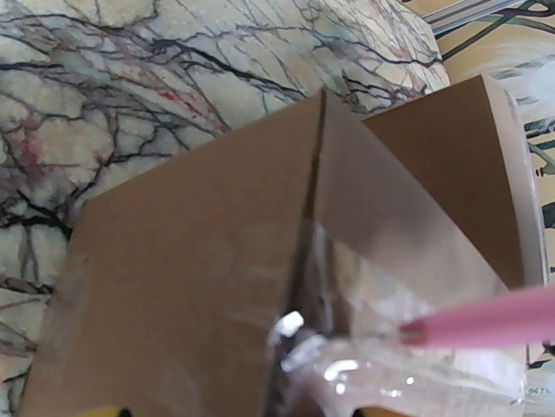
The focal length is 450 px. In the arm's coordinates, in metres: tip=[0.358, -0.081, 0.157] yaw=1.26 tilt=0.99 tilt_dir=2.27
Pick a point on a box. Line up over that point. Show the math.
Box: pixel (174, 292)
Where the gripper would land: (219, 413)
Gap right in the image ≈ 0.010 m (measured in the arm's xy plane; from this camera angle, the point appears left of the landing spot)
Gap up in the image ≈ 0.031 m
Image right, in the arm's axes = (cos(yaw), sin(yaw)) = (cos(1.26), sin(1.26)) = (0.306, 0.952)
Image up, in the arm's axes = (-sin(yaw), cos(yaw)) = (-0.952, 0.306)
Move = gap right × image right + gap up × image up = 0.010 × (0.306, 0.952) + 0.031 × (-0.952, 0.306) = (-0.026, 0.019) m
Target = tip + move = (0.358, -0.081) + (-0.026, 0.019) = (0.332, -0.062) m
Distance to move = √((-0.026)² + 0.019²) = 0.032 m
Already lined up (within 0.02 m)? 0.032 ≥ 0.02, so no
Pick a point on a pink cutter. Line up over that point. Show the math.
Pink cutter: pixel (511, 313)
Where the gripper would land: (219, 413)
Gap right in the image ≈ 0.019 m
Gap up in the image ≈ 0.017 m
Image right, in the arm's axes = (cos(yaw), sin(yaw)) = (cos(1.26), sin(1.26)) = (0.306, 0.952)
Image up, in the arm's axes = (-sin(yaw), cos(yaw)) = (-0.952, 0.306)
Move = gap right × image right + gap up × image up = 0.019 × (0.306, 0.952) + 0.017 × (-0.952, 0.306) = (-0.010, 0.023) m
Target = tip + move = (0.358, -0.081) + (-0.010, 0.023) = (0.348, -0.058) m
Distance to move = √((-0.010)² + 0.023²) = 0.025 m
Already lined up (within 0.02 m)? 0.025 ≥ 0.02, so no
